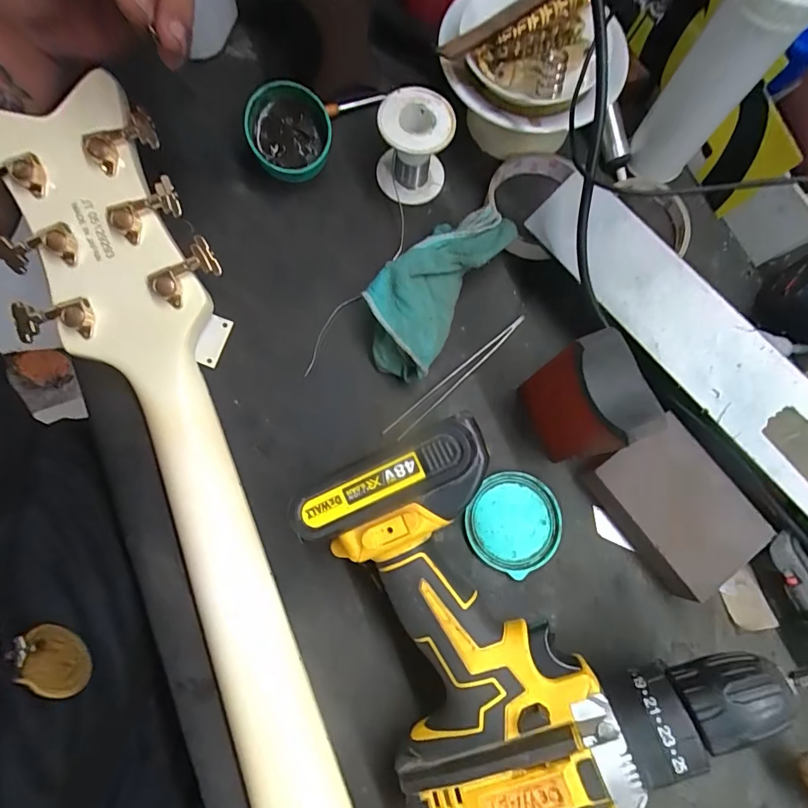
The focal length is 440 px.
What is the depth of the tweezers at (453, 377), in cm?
30.8
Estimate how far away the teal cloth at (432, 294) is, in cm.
30.4
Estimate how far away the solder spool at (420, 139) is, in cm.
32.0
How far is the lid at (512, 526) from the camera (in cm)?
29.4
